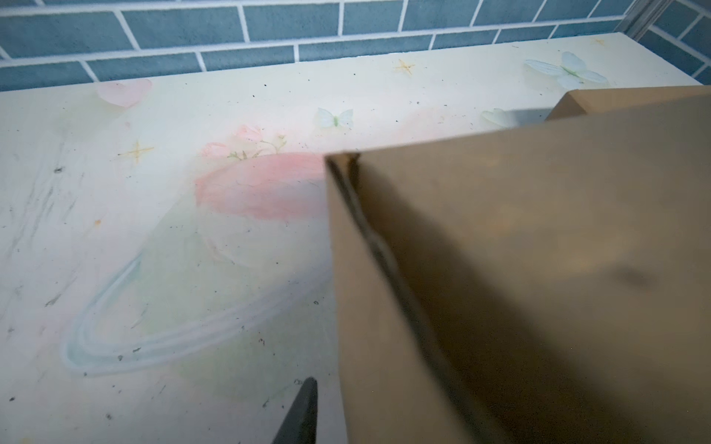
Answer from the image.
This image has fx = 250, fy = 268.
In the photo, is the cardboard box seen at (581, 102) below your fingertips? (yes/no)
No
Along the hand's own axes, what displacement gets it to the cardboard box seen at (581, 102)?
224 millimetres right, then 93 millimetres up, then 200 millimetres forward
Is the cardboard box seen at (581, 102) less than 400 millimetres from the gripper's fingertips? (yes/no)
Yes
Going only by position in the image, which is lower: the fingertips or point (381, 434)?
Point (381, 434)
